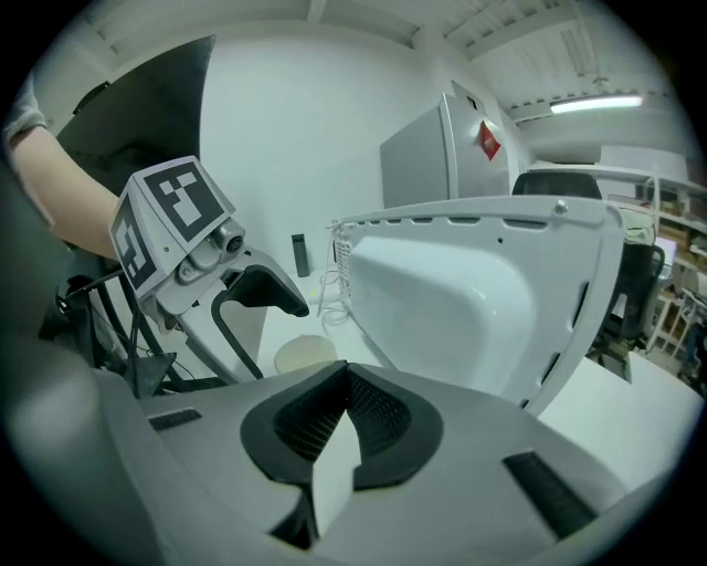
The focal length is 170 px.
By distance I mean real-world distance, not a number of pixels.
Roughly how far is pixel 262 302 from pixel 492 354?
0.793ft

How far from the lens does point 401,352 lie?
18.7 centimetres

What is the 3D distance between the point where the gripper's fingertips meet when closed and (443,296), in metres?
0.086

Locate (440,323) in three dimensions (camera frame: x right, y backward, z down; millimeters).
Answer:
(72, -118, 33)

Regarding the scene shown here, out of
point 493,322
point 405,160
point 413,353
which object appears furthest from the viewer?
point 405,160

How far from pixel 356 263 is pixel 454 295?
172 mm

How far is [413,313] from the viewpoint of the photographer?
148 millimetres

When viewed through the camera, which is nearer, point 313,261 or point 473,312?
point 473,312

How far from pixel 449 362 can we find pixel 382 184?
3.474 feet

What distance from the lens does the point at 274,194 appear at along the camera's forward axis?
777mm

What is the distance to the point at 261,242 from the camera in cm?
83.1

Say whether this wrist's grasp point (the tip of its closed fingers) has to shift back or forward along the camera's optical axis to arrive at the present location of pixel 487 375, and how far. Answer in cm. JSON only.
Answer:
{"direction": "back", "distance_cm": 2.2}

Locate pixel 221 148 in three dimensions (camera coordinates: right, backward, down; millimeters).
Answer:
(-660, -608, -697)

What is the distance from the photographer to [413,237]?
0.534 ft

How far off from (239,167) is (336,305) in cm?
86.8

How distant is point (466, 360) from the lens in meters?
0.096

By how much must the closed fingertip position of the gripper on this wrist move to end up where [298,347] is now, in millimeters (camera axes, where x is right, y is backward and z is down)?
(-57, -102, 35)

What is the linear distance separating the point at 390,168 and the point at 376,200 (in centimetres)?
20.7

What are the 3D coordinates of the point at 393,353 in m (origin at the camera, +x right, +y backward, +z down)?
(0.062, -0.209, 0.096)

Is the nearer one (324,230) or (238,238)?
(238,238)

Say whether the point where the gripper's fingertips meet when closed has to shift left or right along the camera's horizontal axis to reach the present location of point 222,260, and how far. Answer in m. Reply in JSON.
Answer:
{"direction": "left", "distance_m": 0.105}

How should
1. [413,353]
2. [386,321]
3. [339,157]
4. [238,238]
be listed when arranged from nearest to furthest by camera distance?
1. [238,238]
2. [413,353]
3. [386,321]
4. [339,157]

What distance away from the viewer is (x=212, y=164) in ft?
2.038

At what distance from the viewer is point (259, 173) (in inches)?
28.28

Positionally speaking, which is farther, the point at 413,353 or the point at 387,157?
the point at 387,157

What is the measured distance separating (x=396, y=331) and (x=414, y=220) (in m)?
0.126

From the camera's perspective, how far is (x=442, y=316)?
0.372 ft
